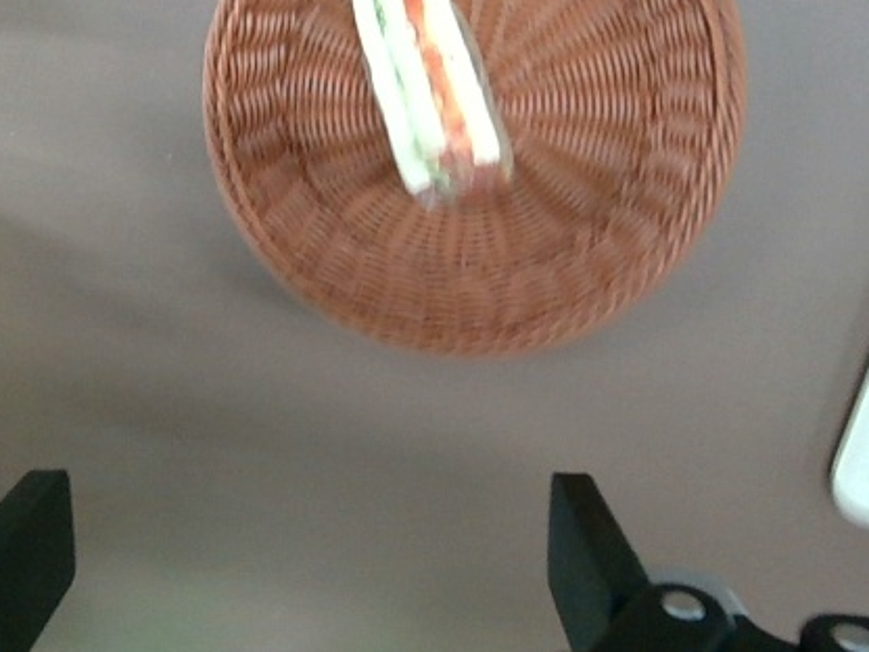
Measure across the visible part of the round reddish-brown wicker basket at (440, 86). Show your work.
Physical size ≈ 28.9 cm
Opposite edges: (205, 86), (742, 86)
Size in the image = 742 - 205 = 537 px
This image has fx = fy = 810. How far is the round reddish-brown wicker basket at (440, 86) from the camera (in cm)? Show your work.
Distance = focal length · physical size / size in the image = 810 · 28.9 / 537 = 43.6 cm
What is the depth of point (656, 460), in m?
0.552
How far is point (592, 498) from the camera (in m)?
0.135
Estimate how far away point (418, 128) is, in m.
0.384
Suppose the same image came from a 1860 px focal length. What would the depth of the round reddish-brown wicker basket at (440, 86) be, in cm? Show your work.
Distance = focal length · physical size / size in the image = 1860 · 28.9 / 537 = 100.1 cm
